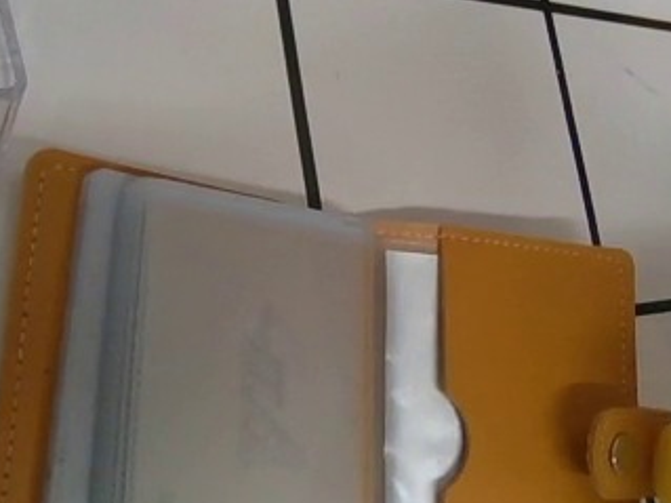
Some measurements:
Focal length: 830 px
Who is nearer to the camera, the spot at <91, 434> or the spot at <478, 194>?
spot at <91, 434>
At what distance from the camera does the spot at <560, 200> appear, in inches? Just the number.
9.9
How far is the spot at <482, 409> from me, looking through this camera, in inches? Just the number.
7.8
